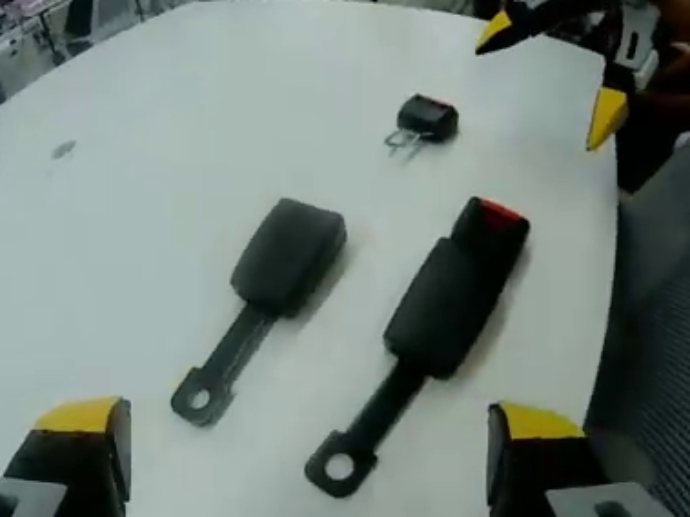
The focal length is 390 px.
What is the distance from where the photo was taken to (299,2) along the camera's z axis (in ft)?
2.501

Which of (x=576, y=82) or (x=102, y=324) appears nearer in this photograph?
(x=102, y=324)

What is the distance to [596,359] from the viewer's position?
0.208 meters

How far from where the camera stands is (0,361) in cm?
19.9

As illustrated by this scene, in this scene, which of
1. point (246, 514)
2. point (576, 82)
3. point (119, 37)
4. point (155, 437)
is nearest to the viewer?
point (246, 514)

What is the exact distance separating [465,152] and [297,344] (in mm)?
238

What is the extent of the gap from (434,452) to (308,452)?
0.066 metres

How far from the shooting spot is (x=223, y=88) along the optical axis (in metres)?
0.455

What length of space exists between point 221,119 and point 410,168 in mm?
225

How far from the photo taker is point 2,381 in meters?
0.189

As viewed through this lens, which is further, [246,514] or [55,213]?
[55,213]

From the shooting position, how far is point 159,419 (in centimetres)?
19.3

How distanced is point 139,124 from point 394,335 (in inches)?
15.94

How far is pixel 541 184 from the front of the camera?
1.024 ft

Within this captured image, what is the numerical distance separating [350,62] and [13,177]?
19.56 inches

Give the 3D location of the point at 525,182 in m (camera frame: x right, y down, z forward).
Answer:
(0.163, -0.063, 0.315)

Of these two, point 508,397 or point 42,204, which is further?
point 42,204

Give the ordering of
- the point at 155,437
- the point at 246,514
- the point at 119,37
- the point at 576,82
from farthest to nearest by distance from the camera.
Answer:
the point at 119,37
the point at 576,82
the point at 155,437
the point at 246,514

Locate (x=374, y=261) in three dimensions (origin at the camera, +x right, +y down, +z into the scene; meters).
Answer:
(0.020, 0.002, 0.266)

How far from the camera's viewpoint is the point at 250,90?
0.444 meters

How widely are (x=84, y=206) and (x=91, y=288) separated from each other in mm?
114

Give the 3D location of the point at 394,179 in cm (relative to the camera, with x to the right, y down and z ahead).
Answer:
(4.2, -6.6, 32.0)

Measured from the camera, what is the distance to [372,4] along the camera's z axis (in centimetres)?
71.8
